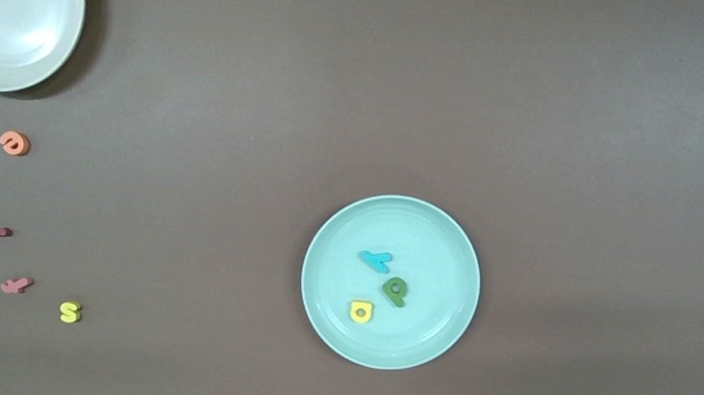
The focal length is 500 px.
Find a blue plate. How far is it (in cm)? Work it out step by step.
Position in the image: (391, 284)
Endpoints: (301, 282), (479, 282)
Apparent size = 479 − 301 = 178 px
Actual size ≈ 19.8 cm
Depth = focal length × actual size ÷ apparent size = 500 × 19.8 ÷ 178 = 55.6 cm
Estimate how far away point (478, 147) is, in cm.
55.0
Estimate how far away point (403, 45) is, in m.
0.533
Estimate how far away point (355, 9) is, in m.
0.527
